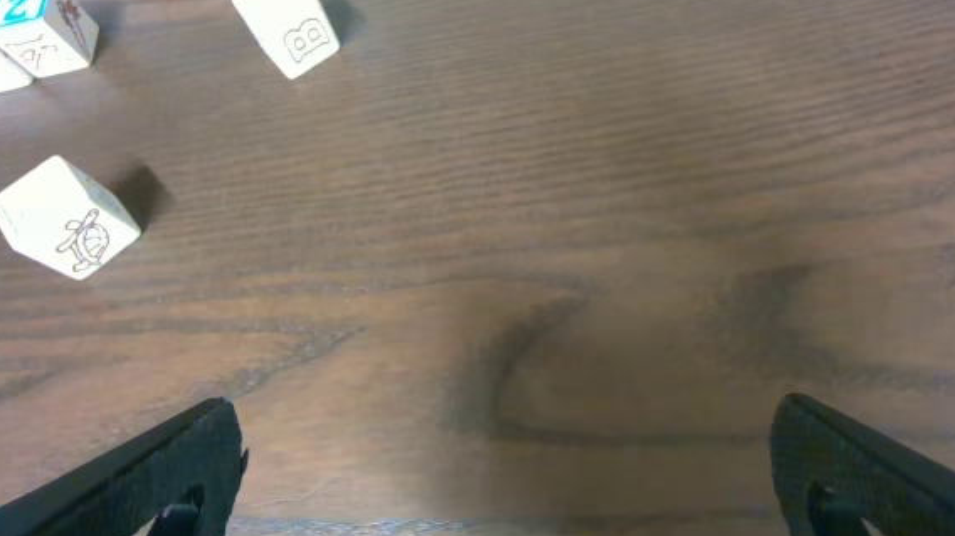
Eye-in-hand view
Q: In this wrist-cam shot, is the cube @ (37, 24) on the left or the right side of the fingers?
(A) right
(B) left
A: B
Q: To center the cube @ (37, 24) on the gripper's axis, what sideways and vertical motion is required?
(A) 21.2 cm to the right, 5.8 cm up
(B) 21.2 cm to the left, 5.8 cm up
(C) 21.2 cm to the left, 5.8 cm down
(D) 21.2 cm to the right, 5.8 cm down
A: B
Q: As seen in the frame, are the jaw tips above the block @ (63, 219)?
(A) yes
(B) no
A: B
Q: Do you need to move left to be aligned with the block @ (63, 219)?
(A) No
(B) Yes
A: B
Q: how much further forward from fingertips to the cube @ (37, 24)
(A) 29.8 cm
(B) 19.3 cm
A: B
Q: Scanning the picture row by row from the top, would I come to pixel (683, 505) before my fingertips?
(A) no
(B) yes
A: A
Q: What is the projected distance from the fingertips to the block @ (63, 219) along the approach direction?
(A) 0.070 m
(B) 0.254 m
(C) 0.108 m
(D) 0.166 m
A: C
